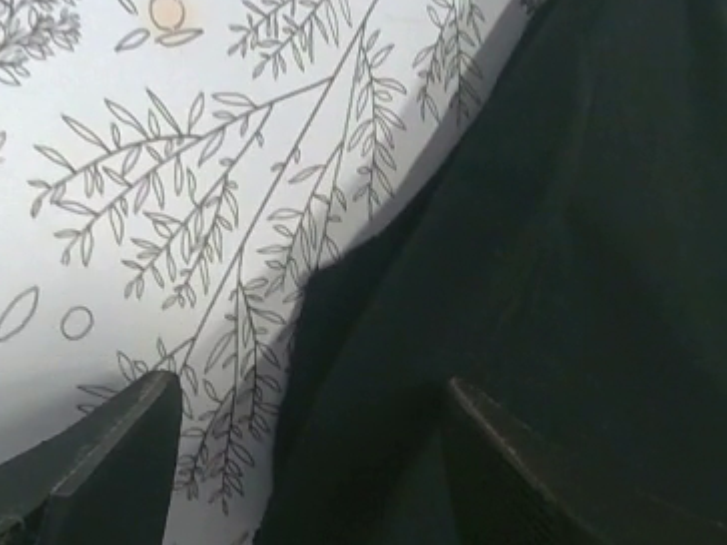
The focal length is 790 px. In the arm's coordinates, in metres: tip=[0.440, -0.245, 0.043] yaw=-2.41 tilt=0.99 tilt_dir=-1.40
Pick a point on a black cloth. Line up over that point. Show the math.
Black cloth: at (635, 257)
Going straight down, the gripper lands at: (229, 375)
Offset right in the image ≈ 0.132 m
Offset up in the image ≈ 0.023 m
Image right, in the arm's axes = (cos(yaw), sin(yaw)) = (cos(-2.41), sin(-2.41)) = (-0.744, -0.668)
Image up, in the arm's axes = (-sin(yaw), cos(yaw)) = (0.668, -0.744)
Move = offset right × image right + offset up × image up = 0.132 × (-0.744, -0.668) + 0.023 × (0.668, -0.744) = (-0.083, -0.105) m
Target = tip + move = (0.440, -0.245) + (-0.083, -0.105) = (0.357, -0.350) m
Distance to move = √((-0.083)² + (-0.105)²) = 0.134 m
Lined up to begin with (within 0.02 m)? 0.134 ≥ 0.02, so no
